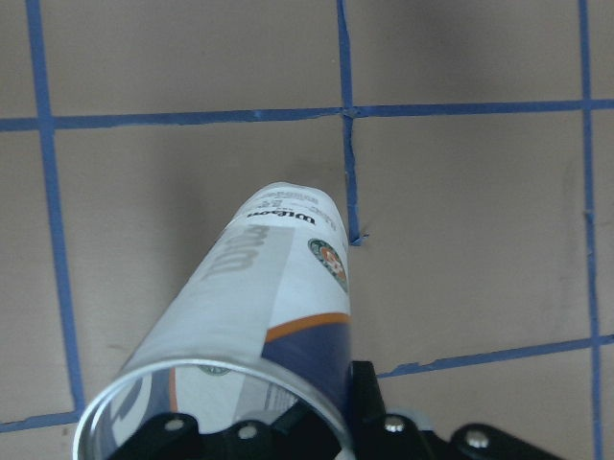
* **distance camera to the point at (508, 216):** 42cm
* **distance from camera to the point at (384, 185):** 40cm
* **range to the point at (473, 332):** 42cm
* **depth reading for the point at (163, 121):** 36cm
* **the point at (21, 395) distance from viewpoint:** 36cm
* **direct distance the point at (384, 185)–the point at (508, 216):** 13cm
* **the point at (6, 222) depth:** 35cm
